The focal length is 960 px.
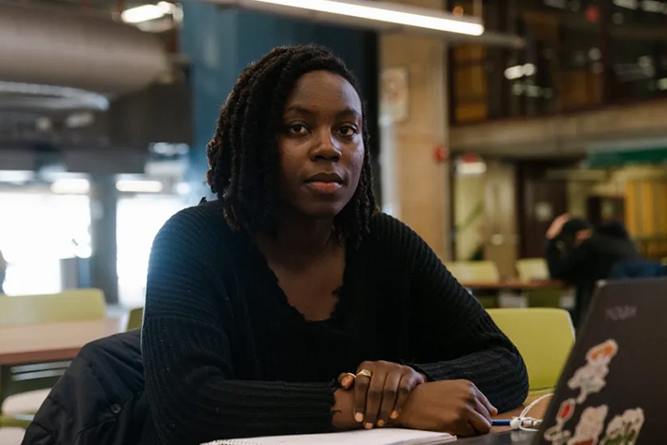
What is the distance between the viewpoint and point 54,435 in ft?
4.62

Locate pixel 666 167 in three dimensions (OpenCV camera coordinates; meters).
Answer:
(5.43, -0.89, 15.89)

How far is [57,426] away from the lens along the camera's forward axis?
141 cm

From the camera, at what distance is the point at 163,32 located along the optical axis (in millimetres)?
14007

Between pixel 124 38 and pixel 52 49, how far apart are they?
96cm

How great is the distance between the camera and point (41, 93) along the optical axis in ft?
34.4

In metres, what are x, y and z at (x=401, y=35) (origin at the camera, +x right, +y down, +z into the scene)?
(0.94, -2.59, 13.45)

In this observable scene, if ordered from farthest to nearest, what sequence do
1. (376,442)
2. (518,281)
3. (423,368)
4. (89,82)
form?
(89,82) > (518,281) > (423,368) > (376,442)

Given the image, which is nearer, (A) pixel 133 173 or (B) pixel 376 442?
(B) pixel 376 442

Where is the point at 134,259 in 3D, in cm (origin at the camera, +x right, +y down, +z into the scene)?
(-385, 71, 1845)

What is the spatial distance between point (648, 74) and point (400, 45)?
346 centimetres

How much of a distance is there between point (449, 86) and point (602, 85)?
2.40 m

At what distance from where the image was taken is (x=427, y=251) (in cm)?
173

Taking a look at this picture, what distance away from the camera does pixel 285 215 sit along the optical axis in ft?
5.28

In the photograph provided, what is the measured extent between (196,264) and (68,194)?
17815mm

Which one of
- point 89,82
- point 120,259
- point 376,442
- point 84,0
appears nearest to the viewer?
point 376,442

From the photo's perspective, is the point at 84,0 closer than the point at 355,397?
No

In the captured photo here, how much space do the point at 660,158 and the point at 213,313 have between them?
11680 mm

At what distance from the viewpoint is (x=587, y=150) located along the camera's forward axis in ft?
44.1

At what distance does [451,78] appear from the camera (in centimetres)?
1403

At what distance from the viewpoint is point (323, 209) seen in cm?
153

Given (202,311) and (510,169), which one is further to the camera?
(510,169)

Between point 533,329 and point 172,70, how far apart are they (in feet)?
37.6
